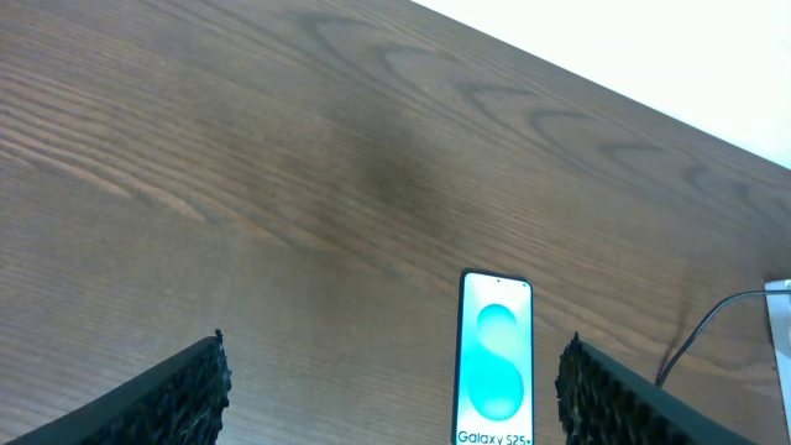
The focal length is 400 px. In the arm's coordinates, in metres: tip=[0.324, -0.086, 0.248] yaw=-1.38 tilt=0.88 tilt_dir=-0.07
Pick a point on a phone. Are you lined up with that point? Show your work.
Phone: at (492, 394)
Where the gripper would land if lowered vertically: (301, 378)
Gap right in the image ≈ 0.166 m
Gap up in the image ≈ -0.013 m
Image right, in the arm's axes = (cos(yaw), sin(yaw)) = (cos(-1.38), sin(-1.38)) = (0.190, -0.982)
Image up, in the arm's axes = (-sin(yaw), cos(yaw)) = (0.982, 0.190)
Move = gap right · image right + gap up · image up = 0.166 · (0.190, -0.982) + (-0.013) · (0.982, 0.190) = (0.019, -0.165) m
Goal = tip + move = (0.324, -0.086) + (0.019, -0.165) = (0.343, -0.251) m
Distance to move = √(0.019² + (-0.165)²) = 0.166 m
Lined up (within 0.02 m)? 0.166 ≥ 0.02, so no
